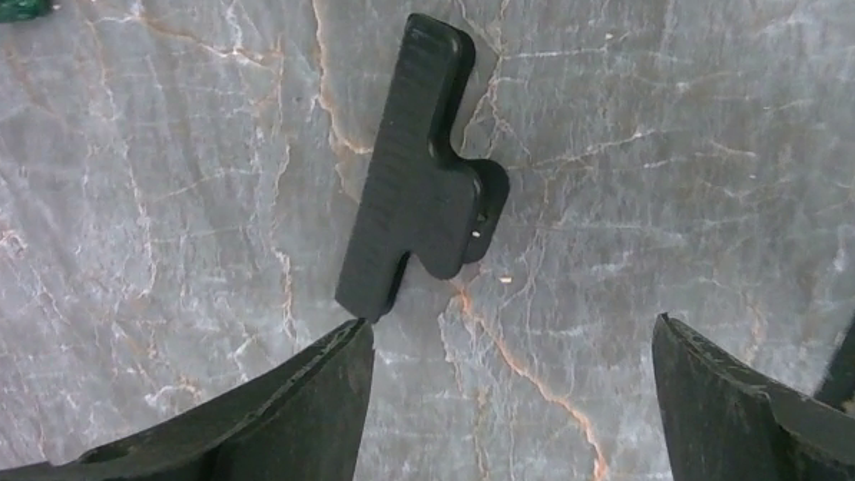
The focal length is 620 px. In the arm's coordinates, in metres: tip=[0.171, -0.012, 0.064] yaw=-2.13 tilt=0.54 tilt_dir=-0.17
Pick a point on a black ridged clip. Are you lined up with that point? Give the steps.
Black ridged clip: at (433, 198)
Going straight down, the gripper lands at: (553, 247)
Offset right in the picture ≈ -0.034 m
Offset up in the picture ≈ 0.019 m
Picture right, in the arm's axes = (cos(yaw), sin(yaw)) = (cos(-2.13), sin(-2.13)) = (-0.531, -0.848)
Picture up, in the arm's axes = (-sin(yaw), cos(yaw)) = (0.848, -0.531)
Move = offset right × picture right + offset up × picture up = -0.034 × (-0.531, -0.848) + 0.019 × (0.848, -0.531) = (0.034, 0.019) m
New position = tip + move = (0.171, -0.012) + (0.034, 0.019) = (0.205, 0.007) m
Distance to move = √(0.034² + 0.019²) = 0.039 m
Lined up (within 0.02 m)? 0.039 ≥ 0.02, so no
